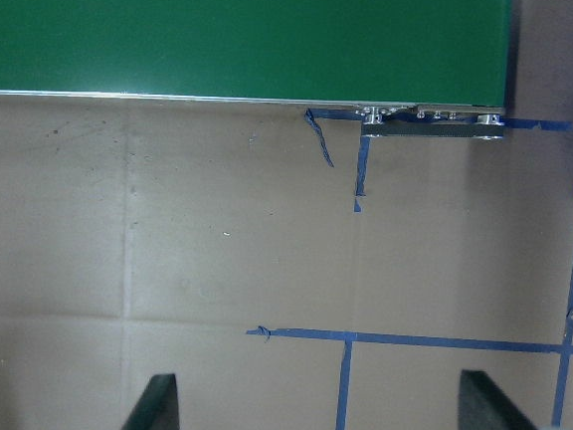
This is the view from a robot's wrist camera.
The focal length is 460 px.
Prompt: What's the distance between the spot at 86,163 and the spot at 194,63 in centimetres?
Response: Roughly 17.7 centimetres

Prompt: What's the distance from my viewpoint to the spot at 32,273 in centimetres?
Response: Roughly 51.2 centimetres

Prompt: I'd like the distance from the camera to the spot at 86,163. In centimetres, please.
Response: Roughly 49.6 centimetres

